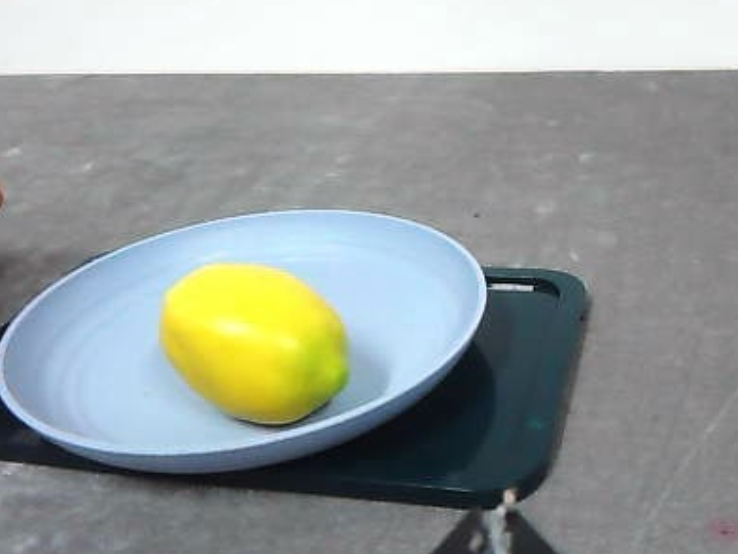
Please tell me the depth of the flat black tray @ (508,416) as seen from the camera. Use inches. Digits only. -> 13.1
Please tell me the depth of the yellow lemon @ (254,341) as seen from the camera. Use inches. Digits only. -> 12.1
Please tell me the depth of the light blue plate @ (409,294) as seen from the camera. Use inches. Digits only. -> 15.6
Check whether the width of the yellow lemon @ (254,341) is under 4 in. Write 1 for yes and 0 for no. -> 1
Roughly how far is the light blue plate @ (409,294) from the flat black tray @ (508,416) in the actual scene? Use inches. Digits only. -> 3.7
